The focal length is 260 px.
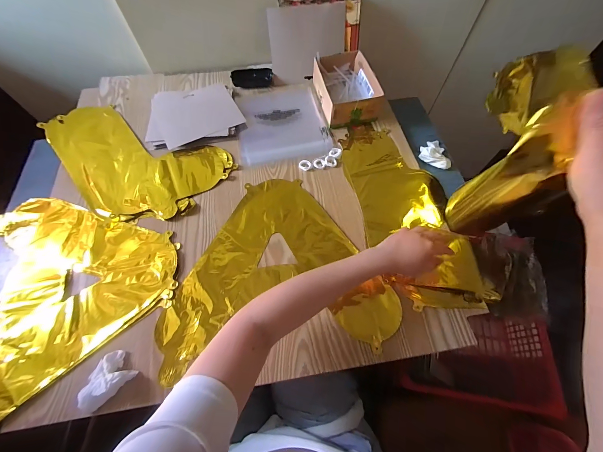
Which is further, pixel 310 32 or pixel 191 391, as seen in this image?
pixel 310 32

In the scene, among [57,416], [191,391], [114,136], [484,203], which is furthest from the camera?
[114,136]

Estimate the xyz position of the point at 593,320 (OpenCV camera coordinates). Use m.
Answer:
(0.279, 0.091, 0.249)

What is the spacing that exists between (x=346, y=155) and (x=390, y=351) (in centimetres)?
41.1

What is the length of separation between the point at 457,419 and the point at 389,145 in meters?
0.71

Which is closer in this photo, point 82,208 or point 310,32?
point 82,208

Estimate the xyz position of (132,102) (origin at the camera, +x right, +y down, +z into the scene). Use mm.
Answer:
(-449, -326, 691)

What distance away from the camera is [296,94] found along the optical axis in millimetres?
705

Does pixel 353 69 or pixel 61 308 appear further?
pixel 353 69

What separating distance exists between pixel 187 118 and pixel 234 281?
0.43 meters

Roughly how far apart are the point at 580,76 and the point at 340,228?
1.177 ft

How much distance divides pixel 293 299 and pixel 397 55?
2.819 feet

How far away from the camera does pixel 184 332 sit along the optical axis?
429mm

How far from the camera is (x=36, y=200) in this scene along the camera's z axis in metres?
0.56

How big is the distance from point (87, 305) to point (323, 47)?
30.93 inches

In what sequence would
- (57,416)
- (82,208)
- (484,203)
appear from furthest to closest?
(82,208) → (57,416) → (484,203)

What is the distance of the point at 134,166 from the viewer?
597 millimetres

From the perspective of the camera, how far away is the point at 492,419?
65.7cm

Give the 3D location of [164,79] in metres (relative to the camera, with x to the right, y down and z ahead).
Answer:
(-0.386, -0.413, 0.734)

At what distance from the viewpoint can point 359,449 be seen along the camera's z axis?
45.8 cm

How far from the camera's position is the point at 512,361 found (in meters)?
0.74

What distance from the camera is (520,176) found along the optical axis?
0.881ft

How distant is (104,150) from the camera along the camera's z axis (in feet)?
2.03
